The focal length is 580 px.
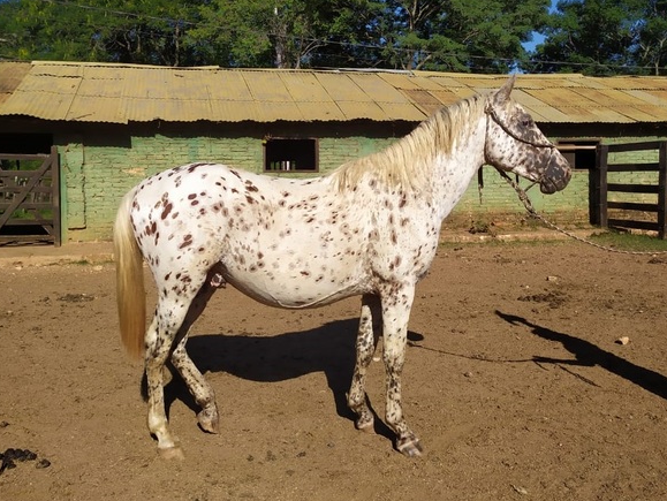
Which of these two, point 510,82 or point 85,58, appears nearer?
point 510,82

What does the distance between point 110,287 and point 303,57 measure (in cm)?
2481

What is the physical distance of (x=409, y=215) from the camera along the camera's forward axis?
3498 mm

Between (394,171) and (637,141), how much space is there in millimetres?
13607

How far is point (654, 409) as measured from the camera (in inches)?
152

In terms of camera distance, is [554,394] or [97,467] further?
[554,394]

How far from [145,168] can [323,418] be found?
379 inches

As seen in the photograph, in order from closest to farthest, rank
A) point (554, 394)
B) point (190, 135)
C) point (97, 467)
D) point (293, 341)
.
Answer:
point (97, 467) < point (554, 394) < point (293, 341) < point (190, 135)

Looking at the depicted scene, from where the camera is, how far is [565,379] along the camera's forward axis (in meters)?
4.48

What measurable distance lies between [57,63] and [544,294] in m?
13.7

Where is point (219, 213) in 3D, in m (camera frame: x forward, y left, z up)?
(3.35, 0.66, 0.21)

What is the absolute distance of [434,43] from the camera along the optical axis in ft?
94.5

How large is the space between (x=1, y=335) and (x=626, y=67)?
3548 cm

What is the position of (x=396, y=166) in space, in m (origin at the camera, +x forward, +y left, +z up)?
(3.60, -0.39, 0.52)

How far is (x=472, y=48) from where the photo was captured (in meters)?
30.5

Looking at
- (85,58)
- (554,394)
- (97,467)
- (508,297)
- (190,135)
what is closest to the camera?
(97,467)

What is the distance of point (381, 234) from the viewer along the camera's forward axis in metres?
3.47

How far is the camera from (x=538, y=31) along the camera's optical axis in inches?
1323

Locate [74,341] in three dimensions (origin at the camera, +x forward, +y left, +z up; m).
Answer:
(5.59, 2.50, -0.88)

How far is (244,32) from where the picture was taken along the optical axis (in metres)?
27.7

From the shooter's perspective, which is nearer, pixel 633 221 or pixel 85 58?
pixel 633 221

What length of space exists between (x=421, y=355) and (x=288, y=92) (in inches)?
415

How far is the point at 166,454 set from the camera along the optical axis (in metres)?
3.35
